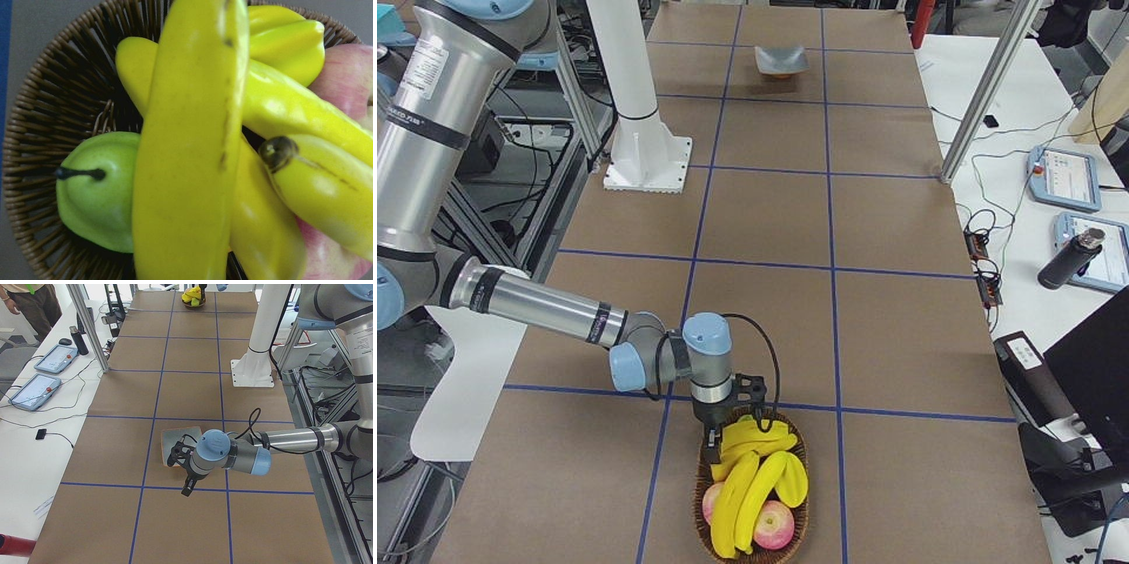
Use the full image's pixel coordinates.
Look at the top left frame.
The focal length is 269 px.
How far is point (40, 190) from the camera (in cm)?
16.1
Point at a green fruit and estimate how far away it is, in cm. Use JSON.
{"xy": [94, 197], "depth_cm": 11.8}
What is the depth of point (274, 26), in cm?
16.4
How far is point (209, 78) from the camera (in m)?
0.098
